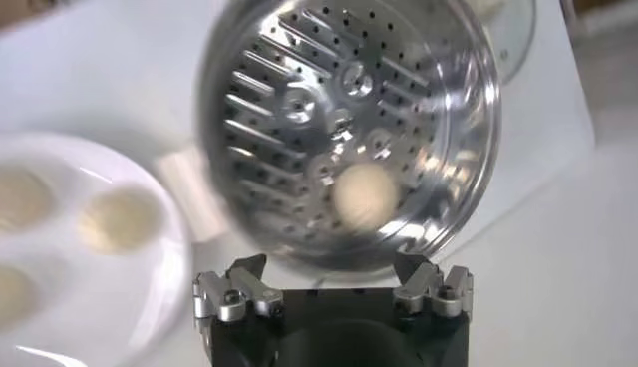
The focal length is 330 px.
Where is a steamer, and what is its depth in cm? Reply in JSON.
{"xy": [300, 91], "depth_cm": 33.6}
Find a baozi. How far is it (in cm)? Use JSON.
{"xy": [364, 195], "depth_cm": 33.6}
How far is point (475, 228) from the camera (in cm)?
62.4
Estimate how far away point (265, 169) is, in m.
0.336
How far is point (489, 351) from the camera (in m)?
0.452
